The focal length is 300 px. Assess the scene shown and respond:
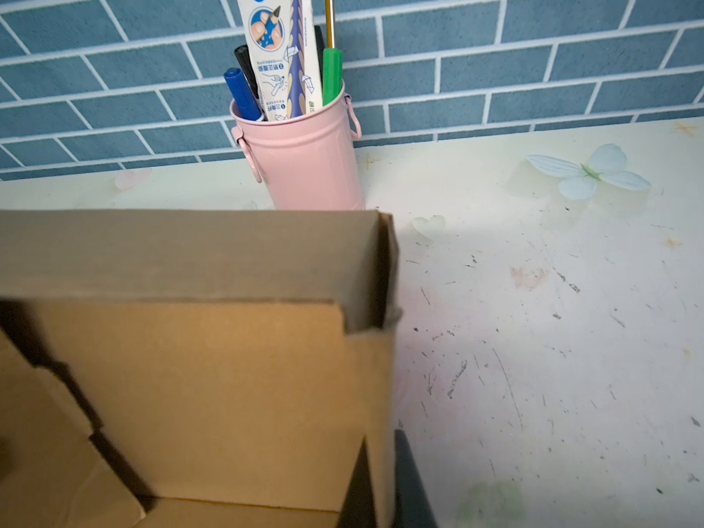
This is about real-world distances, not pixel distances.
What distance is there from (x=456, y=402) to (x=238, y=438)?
0.443 ft

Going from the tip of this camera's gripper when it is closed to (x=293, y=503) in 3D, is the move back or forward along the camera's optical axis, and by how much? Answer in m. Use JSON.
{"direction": "forward", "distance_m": 0.060}

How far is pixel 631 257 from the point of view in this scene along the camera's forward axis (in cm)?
23.6

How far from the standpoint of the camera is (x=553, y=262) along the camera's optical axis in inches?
9.75

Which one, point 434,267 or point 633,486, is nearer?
point 633,486

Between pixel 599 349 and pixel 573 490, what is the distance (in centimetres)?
9.3

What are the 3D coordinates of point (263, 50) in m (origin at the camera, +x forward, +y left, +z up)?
(0.230, 0.062, 0.144)

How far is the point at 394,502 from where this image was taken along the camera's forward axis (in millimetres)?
68

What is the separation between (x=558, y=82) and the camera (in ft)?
1.121

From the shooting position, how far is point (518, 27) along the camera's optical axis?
311mm

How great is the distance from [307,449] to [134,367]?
7.8 centimetres

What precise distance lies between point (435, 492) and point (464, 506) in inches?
0.66

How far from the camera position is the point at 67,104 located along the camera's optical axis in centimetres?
44.0

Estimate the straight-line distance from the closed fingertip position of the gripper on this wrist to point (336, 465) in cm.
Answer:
5.4

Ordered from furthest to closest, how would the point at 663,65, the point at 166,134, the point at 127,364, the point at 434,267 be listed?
1. the point at 166,134
2. the point at 663,65
3. the point at 434,267
4. the point at 127,364

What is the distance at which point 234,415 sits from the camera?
0.431ft

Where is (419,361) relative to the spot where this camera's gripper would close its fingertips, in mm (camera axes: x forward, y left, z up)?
(124, -42, -14)

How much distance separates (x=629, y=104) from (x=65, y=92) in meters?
0.715

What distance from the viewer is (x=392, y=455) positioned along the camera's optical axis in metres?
0.074

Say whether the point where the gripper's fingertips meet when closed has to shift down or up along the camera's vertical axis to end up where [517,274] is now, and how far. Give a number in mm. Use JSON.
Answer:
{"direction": "up", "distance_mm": 46}

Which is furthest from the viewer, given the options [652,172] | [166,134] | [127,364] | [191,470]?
[166,134]

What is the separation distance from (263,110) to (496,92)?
279mm

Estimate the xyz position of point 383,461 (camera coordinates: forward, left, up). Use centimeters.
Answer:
(7.2, -0.8, -4.6)

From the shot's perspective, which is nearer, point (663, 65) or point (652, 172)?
point (652, 172)

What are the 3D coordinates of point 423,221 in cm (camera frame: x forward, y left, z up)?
(30.8, -7.7, 4.1)

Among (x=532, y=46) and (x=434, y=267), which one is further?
(x=532, y=46)

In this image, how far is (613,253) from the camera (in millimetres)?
242
